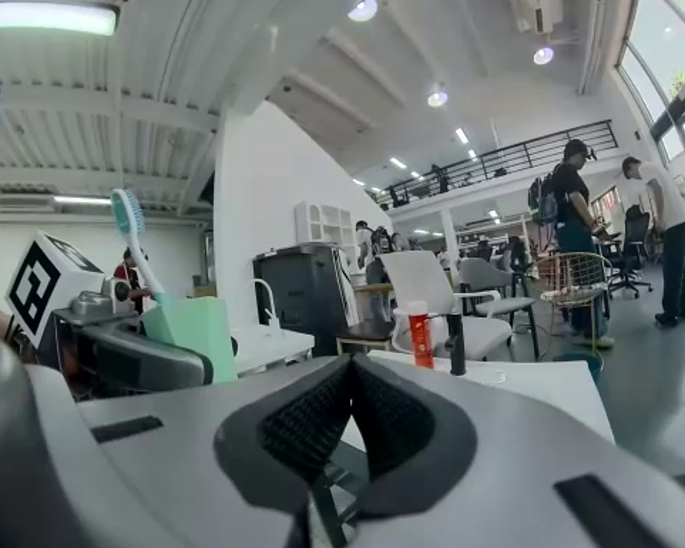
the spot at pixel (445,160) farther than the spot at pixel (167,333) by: 5.7 m.
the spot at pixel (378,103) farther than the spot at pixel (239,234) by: 3.6 m.
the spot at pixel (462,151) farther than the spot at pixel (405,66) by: 1.6 m.
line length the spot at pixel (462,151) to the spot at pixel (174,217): 7.7 m.
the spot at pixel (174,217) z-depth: 3.5 m.
